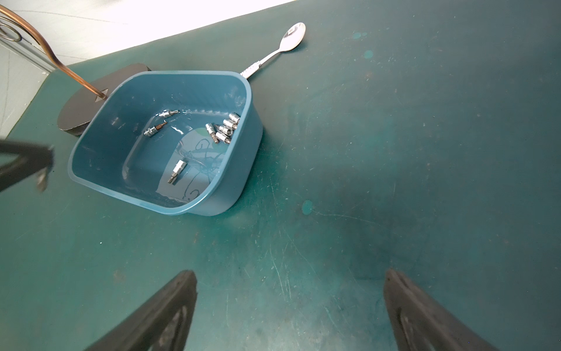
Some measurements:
The z-distance from the camera to the spot at pixel column 92, row 42 is 47.1 centimeters.
In this image, the depth of the spot at pixel column 104, row 256 is roughly 26.5 centimeters.
Looking through the camera, the spot at pixel column 429, row 100 is about 23.4 centimeters away.
The camera is separated from the spot at pixel column 93, row 319 by 23.3 centimeters.
When the spot at pixel column 102, row 276 and the spot at pixel column 147, row 46 are compared by camera distance, the farther is the spot at pixel column 147, row 46.
